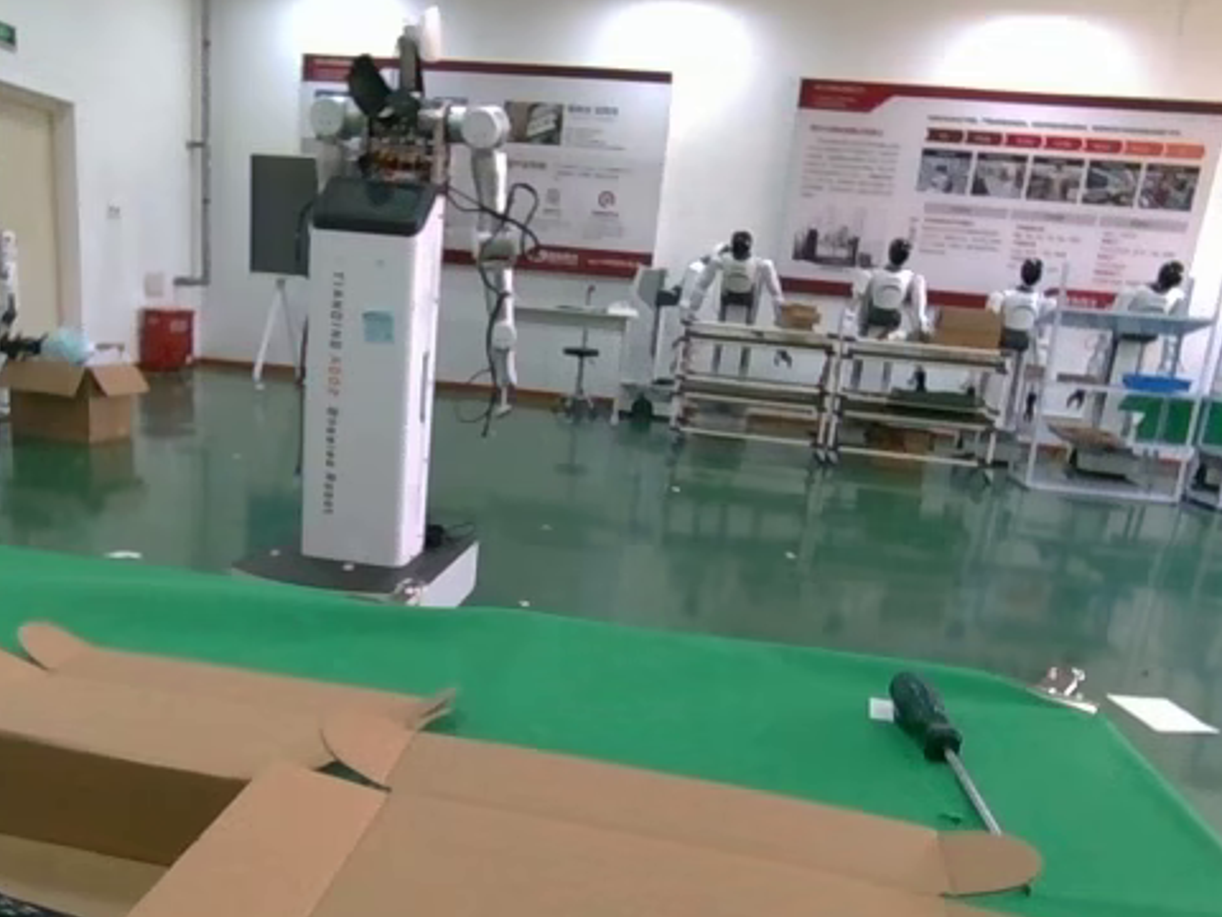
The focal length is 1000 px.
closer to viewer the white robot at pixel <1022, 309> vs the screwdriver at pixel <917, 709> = The screwdriver
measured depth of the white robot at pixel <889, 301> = 6223 millimetres
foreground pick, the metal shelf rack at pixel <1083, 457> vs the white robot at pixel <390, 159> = The white robot
